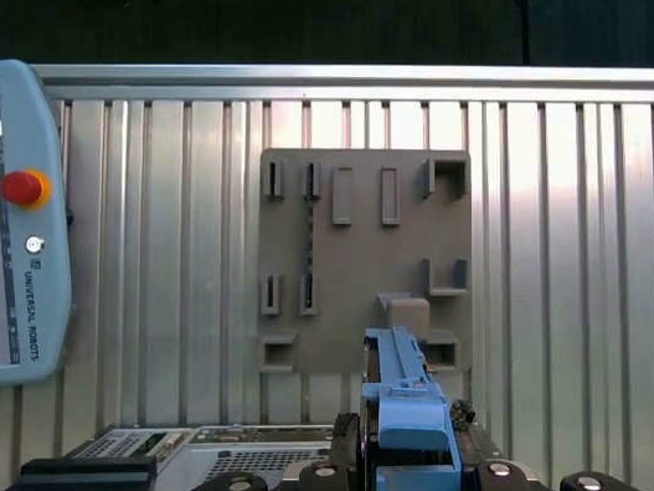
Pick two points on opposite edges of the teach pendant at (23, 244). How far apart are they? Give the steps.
True span ~ 28.8 cm
Opposite edges: (23, 64), (23, 383)
Apparent span = 383 - 64 = 319 px
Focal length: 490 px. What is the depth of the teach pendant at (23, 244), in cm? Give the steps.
Depth = focal length * true span / apparent span = 490 * 28.8 / 319 = 44.2 cm
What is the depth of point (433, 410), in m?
0.13
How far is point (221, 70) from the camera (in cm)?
48.8
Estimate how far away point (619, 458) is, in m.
0.48
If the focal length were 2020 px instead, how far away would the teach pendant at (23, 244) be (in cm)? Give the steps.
Depth = focal length * true span / apparent span = 2020 * 28.8 / 319 = 182.4 cm
